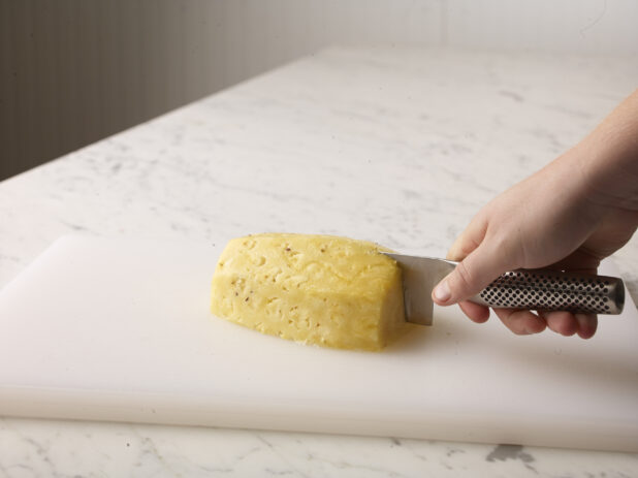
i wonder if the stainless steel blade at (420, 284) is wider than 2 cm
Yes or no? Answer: yes
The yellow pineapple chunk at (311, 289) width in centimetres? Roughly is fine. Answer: 7
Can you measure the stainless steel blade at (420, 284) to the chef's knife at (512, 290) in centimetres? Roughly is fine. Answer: 7
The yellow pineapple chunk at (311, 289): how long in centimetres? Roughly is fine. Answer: 13
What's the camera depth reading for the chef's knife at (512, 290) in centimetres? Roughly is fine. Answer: 85
